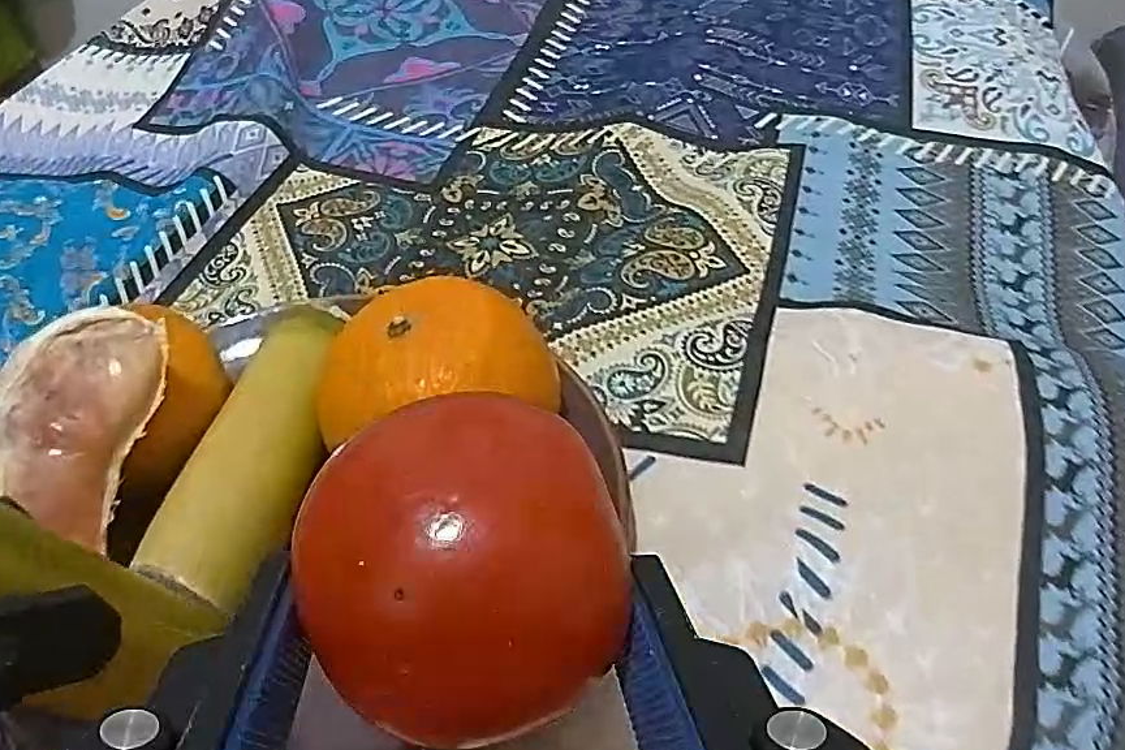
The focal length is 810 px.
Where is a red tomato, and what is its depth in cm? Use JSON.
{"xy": [460, 563], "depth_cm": 9.4}
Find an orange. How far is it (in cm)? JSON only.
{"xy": [423, 339], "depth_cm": 20.7}
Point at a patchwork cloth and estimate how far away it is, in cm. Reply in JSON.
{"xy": [785, 180], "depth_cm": 32.0}
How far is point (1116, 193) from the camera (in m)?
0.280
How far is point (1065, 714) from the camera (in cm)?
15.0
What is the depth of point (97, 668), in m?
0.135
